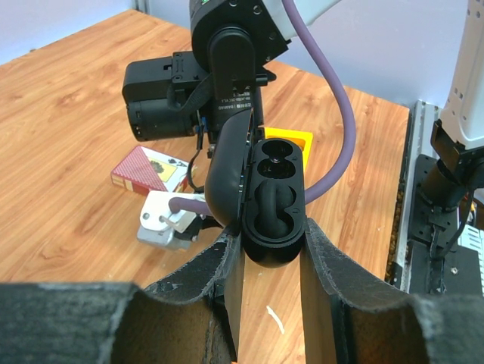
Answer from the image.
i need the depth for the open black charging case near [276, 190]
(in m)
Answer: 0.125 metres
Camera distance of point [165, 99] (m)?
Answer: 0.292 metres
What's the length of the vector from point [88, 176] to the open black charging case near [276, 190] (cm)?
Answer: 40.1 centimetres
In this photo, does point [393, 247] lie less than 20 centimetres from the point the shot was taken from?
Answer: nope
